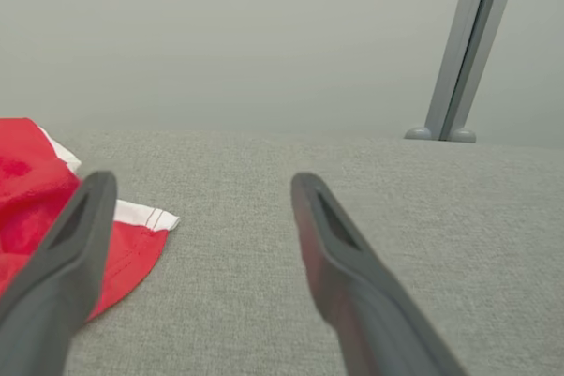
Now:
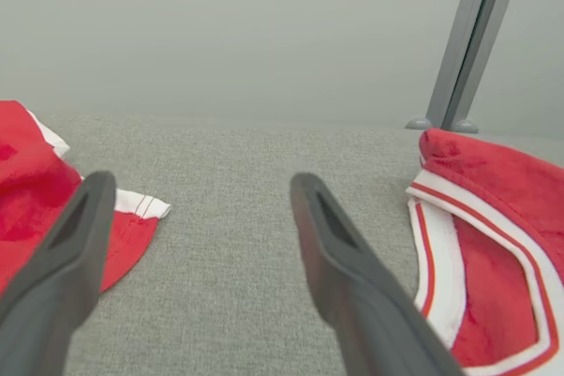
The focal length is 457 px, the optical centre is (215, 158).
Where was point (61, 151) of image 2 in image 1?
[73, 166]
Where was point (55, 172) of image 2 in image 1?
[69, 188]
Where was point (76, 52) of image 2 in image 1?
[81, 66]
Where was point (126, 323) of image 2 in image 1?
[141, 332]
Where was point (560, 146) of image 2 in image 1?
[554, 155]
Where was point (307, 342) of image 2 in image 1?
[313, 347]
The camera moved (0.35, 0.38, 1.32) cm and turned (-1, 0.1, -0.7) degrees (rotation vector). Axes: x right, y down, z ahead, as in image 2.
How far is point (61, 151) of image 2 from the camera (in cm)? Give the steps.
Same point in image 1: (73, 166)
Lens distortion: small
Corrected for the turn = (73, 166) rotated by (1, -0.1, 0.7) degrees = (72, 156)
Disparity in x = 72 - 61 = 11 px
Pixels from centre = 72 - 215 = -143 px
Depth = (focal length * move right - pixels from centre * move ahead) / disparity = (457 * 0.35 - (-143) * 1.32) / 11 = (159.95 - (-188.76)) / 11 = 348.71 / 11 = 31.7 cm
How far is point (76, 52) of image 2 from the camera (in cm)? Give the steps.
Same point in image 1: (81, 66)
Lens distortion: small
Corrected for the turn = (81, 66) rotated by (1, -0.1, 0.7) degrees = (81, 56)
Disparity in x = 81 - 76 = 5 px, too small to triangulate
Estimated depth ≈ 70.5 cm
